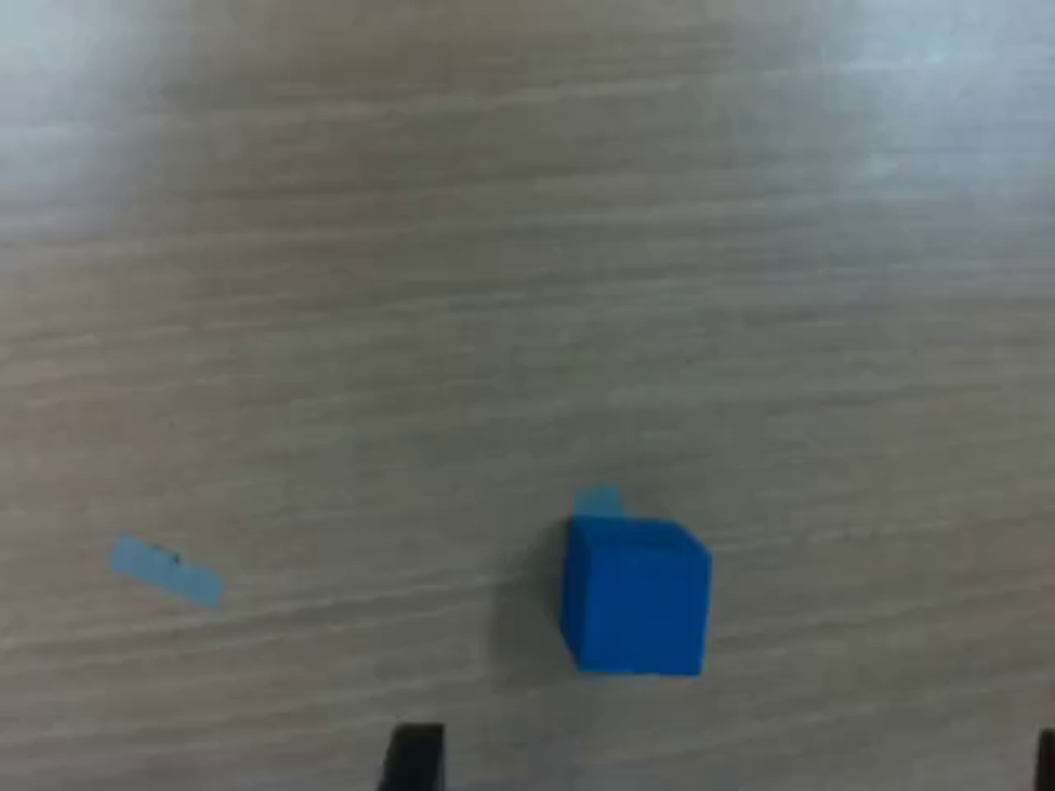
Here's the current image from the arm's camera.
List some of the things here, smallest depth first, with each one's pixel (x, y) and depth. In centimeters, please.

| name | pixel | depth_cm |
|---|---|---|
| blue cube | [635, 600] | 19.8 |
| blue tape piece | [164, 569] | 21.1 |
| blue tape piece | [602, 500] | 22.3 |

